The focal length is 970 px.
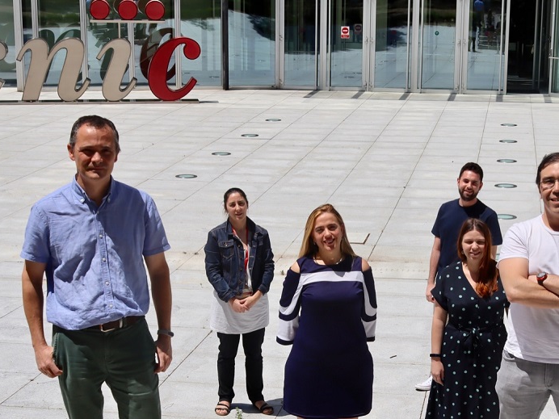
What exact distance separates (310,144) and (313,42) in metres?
9.68

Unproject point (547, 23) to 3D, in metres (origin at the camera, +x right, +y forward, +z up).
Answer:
(7.65, 27.53, 5.33)

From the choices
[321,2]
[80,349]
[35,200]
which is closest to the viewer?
[80,349]

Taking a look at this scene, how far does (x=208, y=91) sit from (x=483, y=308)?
72.6 ft

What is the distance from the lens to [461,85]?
26116 millimetres

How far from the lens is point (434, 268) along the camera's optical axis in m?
6.87

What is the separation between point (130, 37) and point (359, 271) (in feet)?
70.8

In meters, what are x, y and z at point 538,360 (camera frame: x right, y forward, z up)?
(1.21, 4.49, -0.70)

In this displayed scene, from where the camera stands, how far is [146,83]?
27.4m

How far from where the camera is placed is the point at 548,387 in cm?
453

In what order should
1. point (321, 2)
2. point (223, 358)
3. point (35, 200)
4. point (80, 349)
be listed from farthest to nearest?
point (321, 2)
point (35, 200)
point (223, 358)
point (80, 349)

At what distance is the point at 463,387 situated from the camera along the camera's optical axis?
5.23m

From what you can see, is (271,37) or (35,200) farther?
(271,37)

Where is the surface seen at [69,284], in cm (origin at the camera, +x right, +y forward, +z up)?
(-93, 429, -33)

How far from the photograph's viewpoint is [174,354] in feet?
24.8

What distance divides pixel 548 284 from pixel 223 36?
2356cm

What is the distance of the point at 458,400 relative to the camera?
523 centimetres

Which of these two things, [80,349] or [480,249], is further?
[480,249]

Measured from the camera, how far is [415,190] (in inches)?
541

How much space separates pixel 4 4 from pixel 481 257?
978 inches

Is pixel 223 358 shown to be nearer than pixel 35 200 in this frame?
Yes

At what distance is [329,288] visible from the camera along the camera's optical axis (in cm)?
520

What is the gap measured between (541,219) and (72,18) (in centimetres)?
2431
